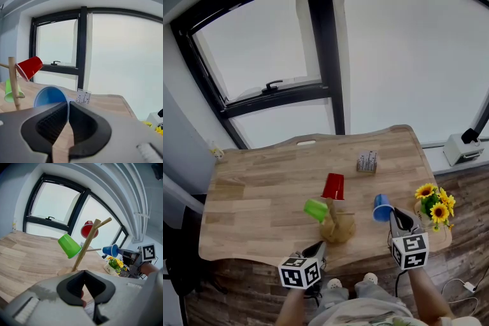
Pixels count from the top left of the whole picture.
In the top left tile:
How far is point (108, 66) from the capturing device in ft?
3.121

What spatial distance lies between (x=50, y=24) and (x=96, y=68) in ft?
3.264

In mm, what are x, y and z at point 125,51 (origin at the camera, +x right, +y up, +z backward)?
(591, 364, -852)

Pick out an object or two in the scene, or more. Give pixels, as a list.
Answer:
- blue cup [50, 97]

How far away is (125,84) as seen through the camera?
0.980 metres

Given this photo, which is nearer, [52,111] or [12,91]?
[52,111]

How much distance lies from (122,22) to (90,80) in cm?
91.6

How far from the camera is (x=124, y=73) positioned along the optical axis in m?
0.940

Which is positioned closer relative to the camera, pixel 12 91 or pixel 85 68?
pixel 12 91

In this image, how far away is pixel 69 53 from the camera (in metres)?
0.995

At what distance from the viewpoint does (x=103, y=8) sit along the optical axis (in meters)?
0.663

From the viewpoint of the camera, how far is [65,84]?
3.672 feet

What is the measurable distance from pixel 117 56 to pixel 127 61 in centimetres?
15.0

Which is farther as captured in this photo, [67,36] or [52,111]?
[67,36]

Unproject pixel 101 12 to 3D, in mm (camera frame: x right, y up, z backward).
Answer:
(308, 896, -709)

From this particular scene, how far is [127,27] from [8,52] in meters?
1.864

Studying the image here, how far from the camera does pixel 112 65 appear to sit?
93.5 centimetres

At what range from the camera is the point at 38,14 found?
728 millimetres
